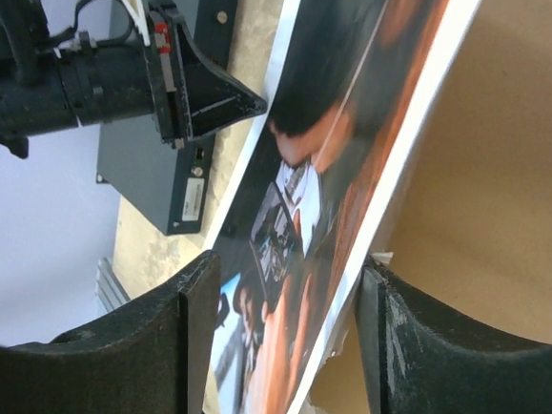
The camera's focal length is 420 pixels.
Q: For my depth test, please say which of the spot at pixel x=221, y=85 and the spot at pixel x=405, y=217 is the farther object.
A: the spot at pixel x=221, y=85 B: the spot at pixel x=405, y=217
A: A: the spot at pixel x=221, y=85
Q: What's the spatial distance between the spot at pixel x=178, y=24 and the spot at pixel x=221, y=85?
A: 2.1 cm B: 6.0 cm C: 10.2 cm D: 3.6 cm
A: B: 6.0 cm
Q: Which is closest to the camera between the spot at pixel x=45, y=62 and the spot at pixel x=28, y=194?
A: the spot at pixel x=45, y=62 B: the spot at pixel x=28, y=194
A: A: the spot at pixel x=45, y=62
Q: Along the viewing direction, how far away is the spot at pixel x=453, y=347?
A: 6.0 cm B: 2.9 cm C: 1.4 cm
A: A: 6.0 cm
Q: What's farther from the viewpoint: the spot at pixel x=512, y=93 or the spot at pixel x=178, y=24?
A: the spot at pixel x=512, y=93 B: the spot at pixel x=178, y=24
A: B: the spot at pixel x=178, y=24
